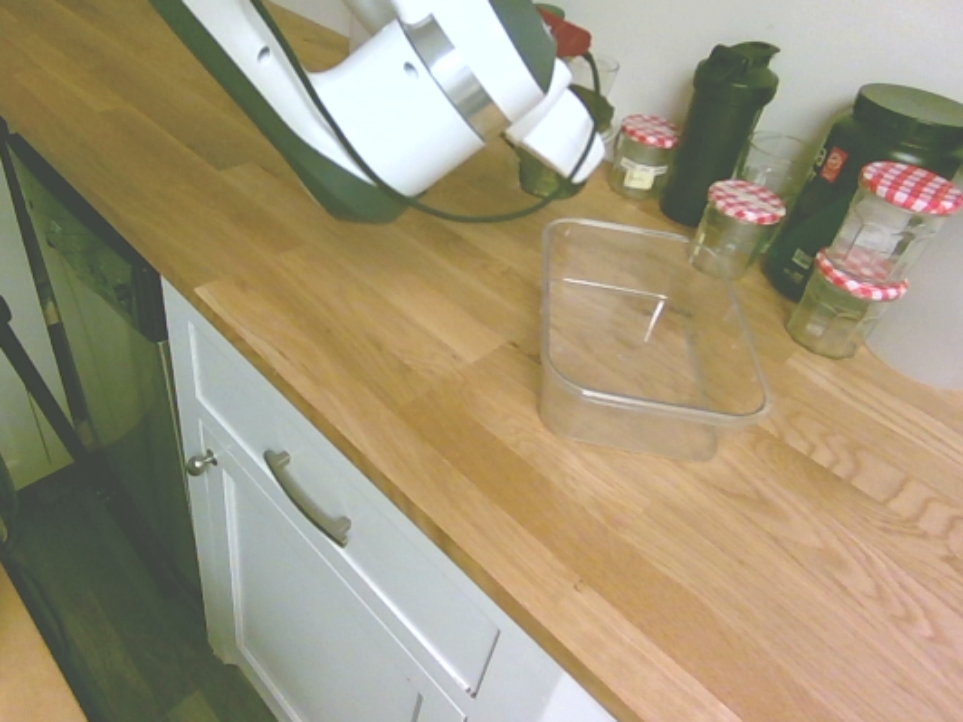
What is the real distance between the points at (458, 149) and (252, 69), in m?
0.129
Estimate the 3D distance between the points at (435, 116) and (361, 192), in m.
0.063
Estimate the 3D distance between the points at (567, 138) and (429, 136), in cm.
15.2
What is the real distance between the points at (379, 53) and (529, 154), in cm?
33.2
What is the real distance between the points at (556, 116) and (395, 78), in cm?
15.9
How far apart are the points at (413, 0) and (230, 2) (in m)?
0.114
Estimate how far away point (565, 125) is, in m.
0.513
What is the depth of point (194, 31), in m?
0.339
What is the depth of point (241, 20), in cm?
34.4
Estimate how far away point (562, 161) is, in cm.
52.8
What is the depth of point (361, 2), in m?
0.446
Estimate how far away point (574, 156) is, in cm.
53.1
